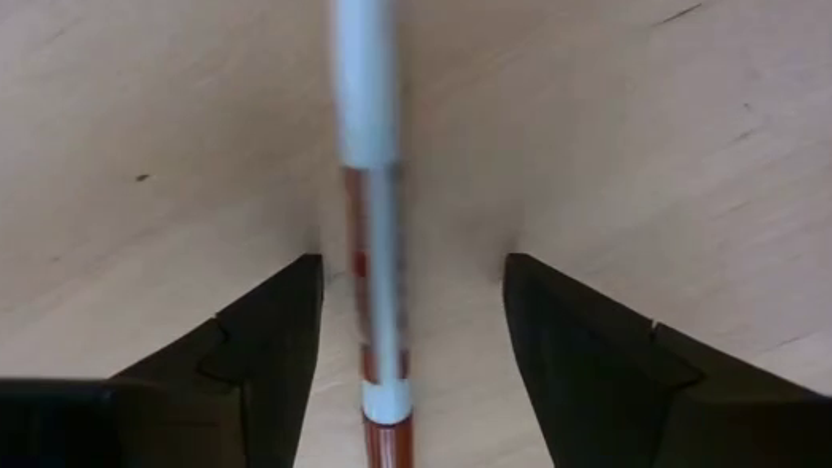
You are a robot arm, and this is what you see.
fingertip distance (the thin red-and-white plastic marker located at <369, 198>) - 0.8 inches
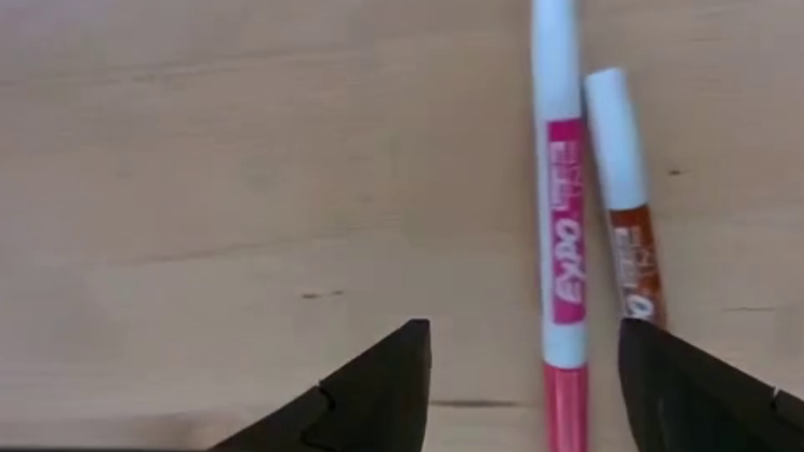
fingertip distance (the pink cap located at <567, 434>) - 1.8 inches
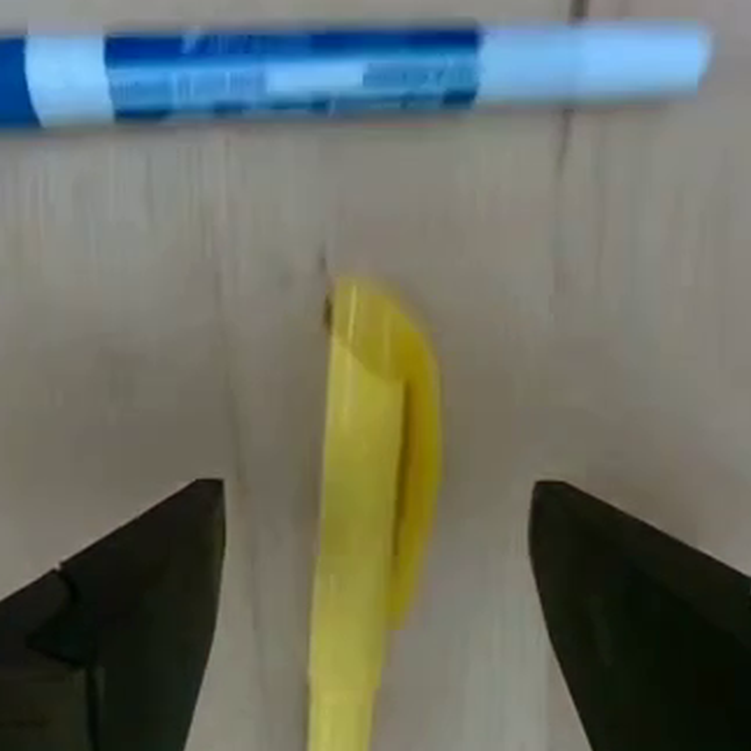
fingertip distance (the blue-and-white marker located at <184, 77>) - 2.5 inches
